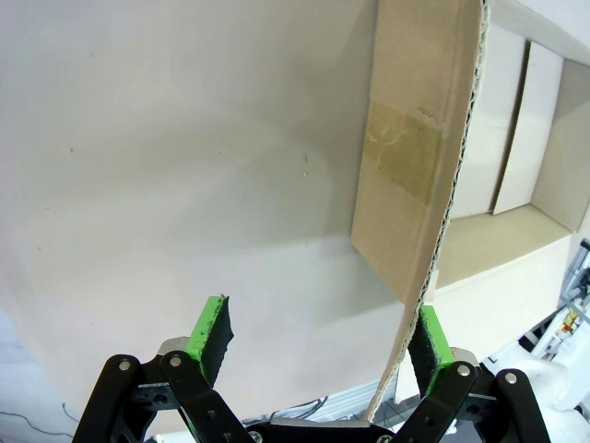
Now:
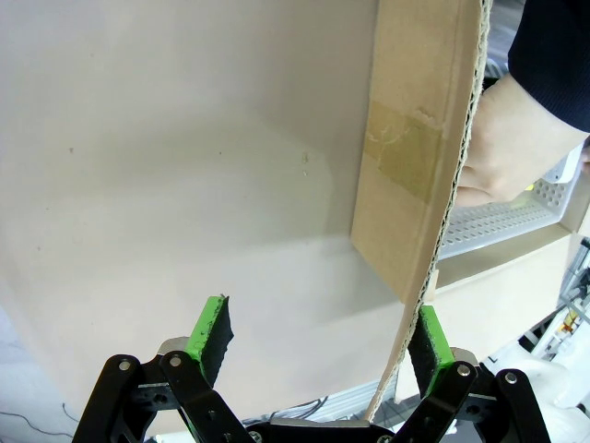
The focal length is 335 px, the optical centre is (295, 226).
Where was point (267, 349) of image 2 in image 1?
[267, 349]
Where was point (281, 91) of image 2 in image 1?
[281, 92]
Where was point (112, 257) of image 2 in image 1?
[112, 258]
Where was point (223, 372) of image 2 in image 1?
[223, 372]
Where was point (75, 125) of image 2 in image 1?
[75, 125]
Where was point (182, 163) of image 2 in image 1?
[181, 164]
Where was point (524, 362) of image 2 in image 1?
[524, 362]
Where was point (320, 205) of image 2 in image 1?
[320, 206]
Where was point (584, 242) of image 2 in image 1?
[583, 243]
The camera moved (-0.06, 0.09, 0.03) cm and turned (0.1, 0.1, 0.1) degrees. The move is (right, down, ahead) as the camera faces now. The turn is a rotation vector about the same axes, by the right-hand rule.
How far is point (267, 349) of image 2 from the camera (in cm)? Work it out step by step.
In image 1: (267, 349)
Lens distortion: too large to triangulate
Estimated depth ~ 39.7 cm
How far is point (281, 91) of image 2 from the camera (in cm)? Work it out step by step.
In image 1: (281, 92)
Lens distortion: too large to triangulate
Estimated depth ~ 24.4 cm
